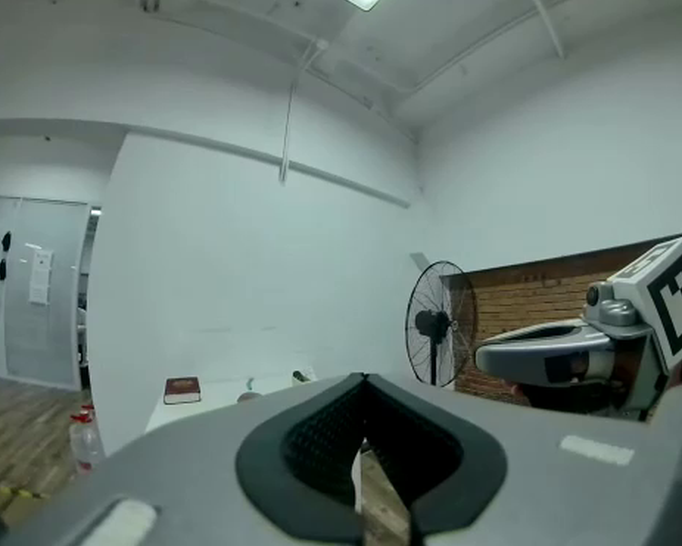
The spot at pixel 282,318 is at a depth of 1.3 meters.
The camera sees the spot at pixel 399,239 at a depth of 1.9 meters.
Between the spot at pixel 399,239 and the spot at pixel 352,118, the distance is 1.1 meters.
